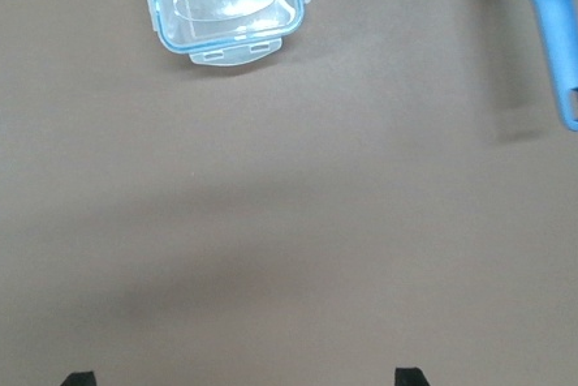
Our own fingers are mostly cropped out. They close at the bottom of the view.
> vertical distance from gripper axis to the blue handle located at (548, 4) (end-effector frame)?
18.6 centimetres up
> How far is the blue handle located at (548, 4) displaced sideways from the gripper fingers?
23.2 centimetres to the right
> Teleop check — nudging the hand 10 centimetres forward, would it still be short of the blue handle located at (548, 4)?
Yes
